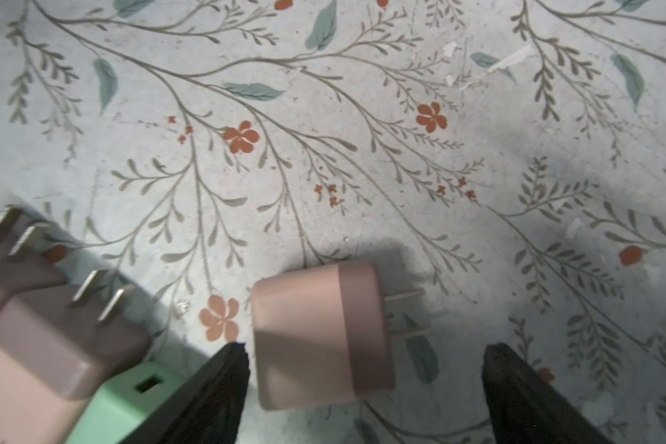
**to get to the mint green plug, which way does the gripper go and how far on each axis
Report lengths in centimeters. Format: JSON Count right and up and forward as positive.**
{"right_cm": -8.6, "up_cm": -1.8, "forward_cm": -0.1}

